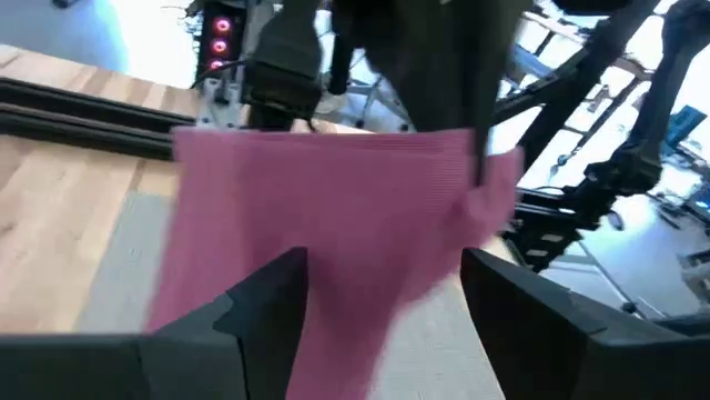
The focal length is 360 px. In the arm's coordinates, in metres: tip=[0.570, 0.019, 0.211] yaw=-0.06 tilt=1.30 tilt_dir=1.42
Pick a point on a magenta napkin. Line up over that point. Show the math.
Magenta napkin: pixel (366, 198)
Spot straight below the gripper: (391, 265)
Offset right in the image ≈ -0.014 m
Offset up in the image ≈ 0.008 m
Image right, in the arm's axes = (cos(yaw), sin(yaw)) = (cos(-0.06), sin(-0.06)) = (0.998, -0.060)
Image up, in the arm's axes = (-sin(yaw), cos(yaw)) = (0.060, 0.998)
Move = offset right · image right + offset up · image up = -0.014 · (0.998, -0.060) + 0.008 · (0.060, 0.998) = (-0.013, 0.009) m
Target = tip + move = (0.570, 0.019) + (-0.013, 0.009) = (0.557, 0.028) m
Distance to move = √((-0.013)² + 0.009²) = 0.016 m
Lined up to begin with (within 0.02 m)? 0.016 < 0.02, so yes
